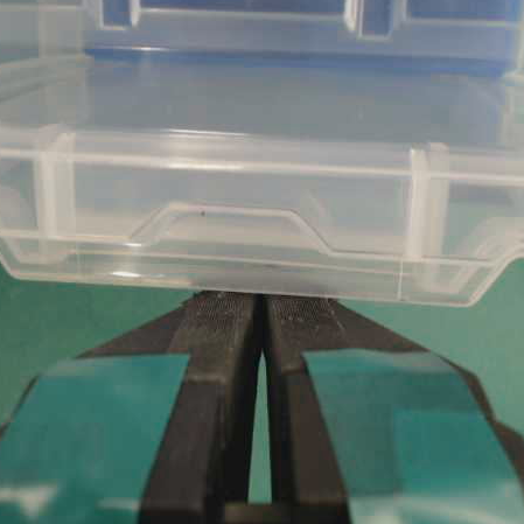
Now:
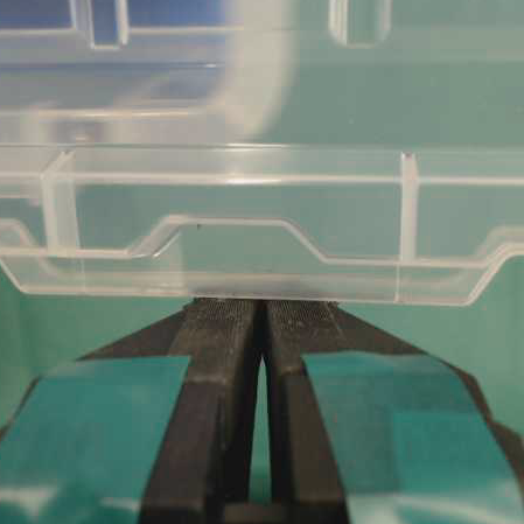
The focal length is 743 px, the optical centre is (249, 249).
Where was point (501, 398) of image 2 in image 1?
out of view
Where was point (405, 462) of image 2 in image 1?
on the gripper
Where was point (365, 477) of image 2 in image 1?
on the gripper
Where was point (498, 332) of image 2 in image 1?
out of view
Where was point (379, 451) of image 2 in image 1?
on the gripper
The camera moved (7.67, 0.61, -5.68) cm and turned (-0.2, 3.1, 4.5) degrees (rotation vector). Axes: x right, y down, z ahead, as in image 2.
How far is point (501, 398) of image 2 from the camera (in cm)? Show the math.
Same point in image 1: out of view, so can't triangulate
Depth ≈ 38.0 cm
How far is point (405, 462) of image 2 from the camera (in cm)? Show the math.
Same point in image 1: it moves with the camera, so can't triangulate
Depth ≈ 6.8 cm
